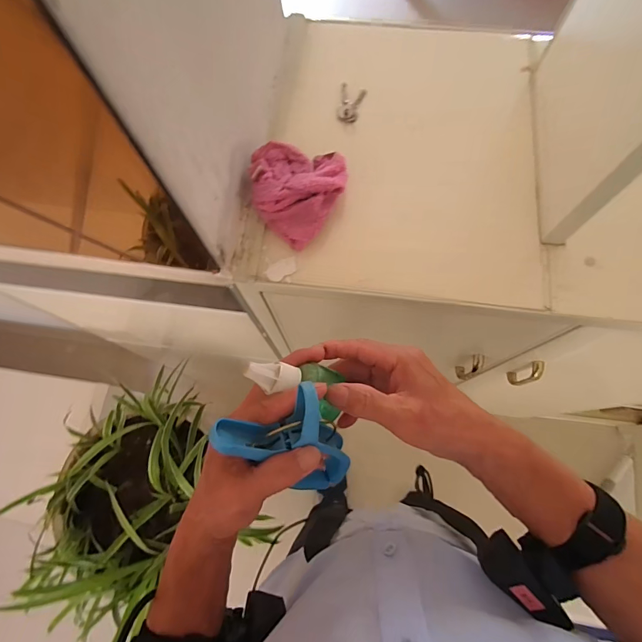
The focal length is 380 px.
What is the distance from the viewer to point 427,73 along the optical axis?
0.506m

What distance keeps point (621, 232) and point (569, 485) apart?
568 millimetres

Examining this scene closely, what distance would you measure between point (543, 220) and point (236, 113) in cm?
36.5

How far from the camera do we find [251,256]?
40.6 cm

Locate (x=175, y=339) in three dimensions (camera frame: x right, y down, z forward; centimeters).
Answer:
(-52.2, 6.6, 135.8)

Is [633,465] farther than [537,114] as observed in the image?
Yes

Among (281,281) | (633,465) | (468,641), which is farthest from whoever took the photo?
(633,465)

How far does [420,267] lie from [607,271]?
1.287ft

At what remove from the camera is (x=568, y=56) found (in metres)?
0.427

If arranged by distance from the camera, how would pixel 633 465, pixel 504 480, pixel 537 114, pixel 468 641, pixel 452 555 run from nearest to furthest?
pixel 468 641 < pixel 504 480 < pixel 452 555 < pixel 537 114 < pixel 633 465

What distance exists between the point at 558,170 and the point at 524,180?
0.113 feet

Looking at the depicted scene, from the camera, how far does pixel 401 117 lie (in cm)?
48.8

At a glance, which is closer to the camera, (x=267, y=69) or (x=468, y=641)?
(x=468, y=641)

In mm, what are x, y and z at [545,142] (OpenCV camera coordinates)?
(262, -208, 441)

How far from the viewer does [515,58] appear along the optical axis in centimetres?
49.4

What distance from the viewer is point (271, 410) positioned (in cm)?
27.7

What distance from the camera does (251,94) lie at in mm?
454

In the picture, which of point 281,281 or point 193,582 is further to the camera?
point 281,281

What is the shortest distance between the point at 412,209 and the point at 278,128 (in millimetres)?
198

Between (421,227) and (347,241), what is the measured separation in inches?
3.95

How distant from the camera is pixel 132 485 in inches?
30.00

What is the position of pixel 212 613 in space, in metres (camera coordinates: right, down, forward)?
(-0.084, 0.226, 0.293)

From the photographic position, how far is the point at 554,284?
38.8 cm
